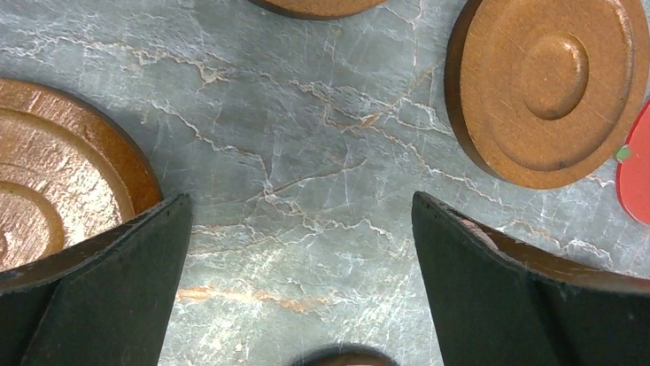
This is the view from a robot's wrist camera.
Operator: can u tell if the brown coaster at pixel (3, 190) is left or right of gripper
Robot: Left.
